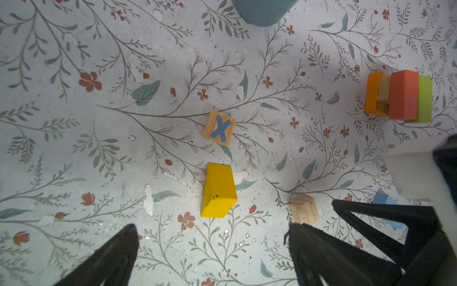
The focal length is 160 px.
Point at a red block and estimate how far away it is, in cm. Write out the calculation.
Location: (405, 79)
Endpoints: (402, 119), (404, 70)
Span in the image = sqrt((404 - 402)**2 + (119 - 70)**2) = 49 px
Physical span ~ 6.1 cm
Distance = focal length * physical span / span in the image = 160 * 6.1 / 49 = 19.9 cm
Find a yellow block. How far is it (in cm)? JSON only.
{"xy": [219, 194], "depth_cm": 16.3}
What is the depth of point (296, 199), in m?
0.220
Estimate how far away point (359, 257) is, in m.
0.122
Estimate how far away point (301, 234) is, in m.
0.082
